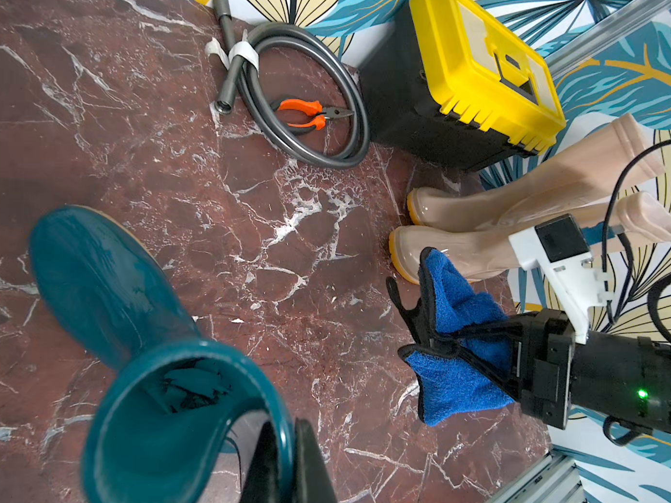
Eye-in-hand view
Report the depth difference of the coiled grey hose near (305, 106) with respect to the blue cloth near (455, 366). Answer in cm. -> 15.9 centimetres.
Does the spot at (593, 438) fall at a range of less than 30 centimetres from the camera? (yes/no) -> No.
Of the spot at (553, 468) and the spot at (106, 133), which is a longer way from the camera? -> The spot at (553, 468).
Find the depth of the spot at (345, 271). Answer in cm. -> 47.4 centimetres.
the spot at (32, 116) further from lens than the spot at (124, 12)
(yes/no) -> No.
